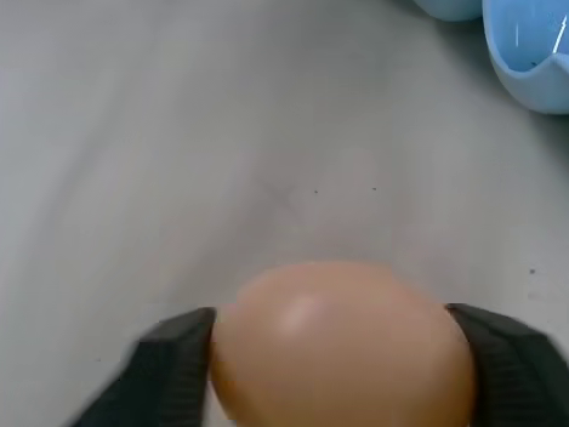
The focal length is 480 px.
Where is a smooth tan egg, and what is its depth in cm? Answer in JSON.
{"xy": [342, 369], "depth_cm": 7.7}
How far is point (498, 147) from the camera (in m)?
0.148
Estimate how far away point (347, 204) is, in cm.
14.2
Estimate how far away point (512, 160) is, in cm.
14.5
